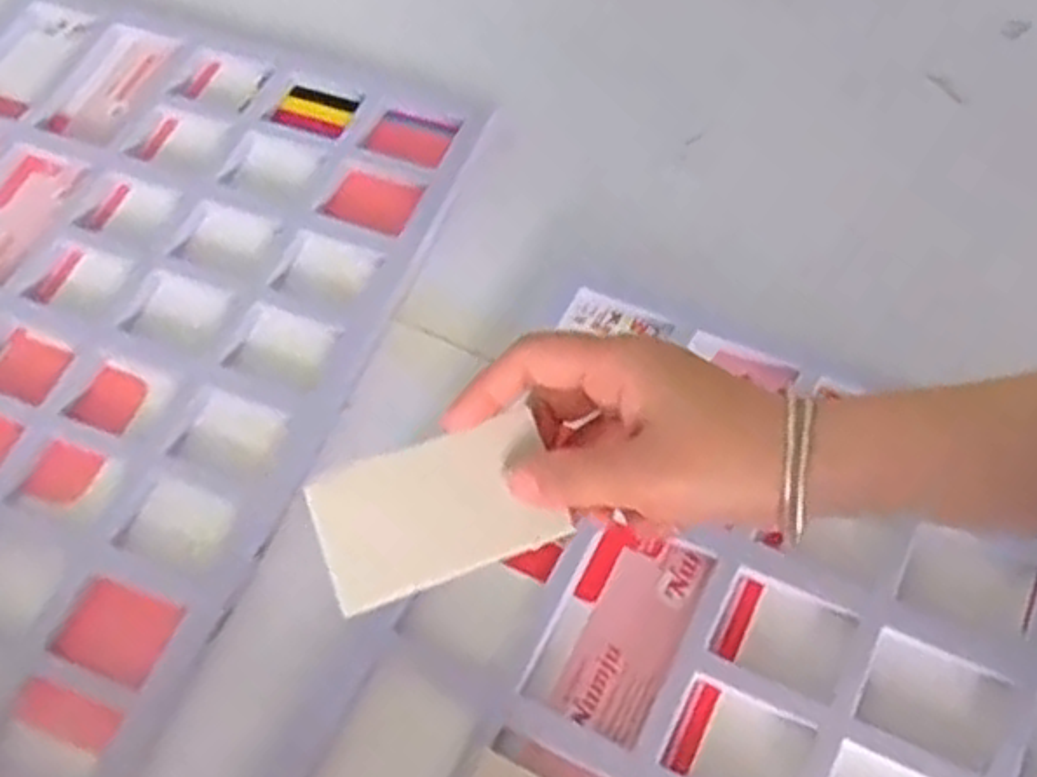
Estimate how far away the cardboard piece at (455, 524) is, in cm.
40.7
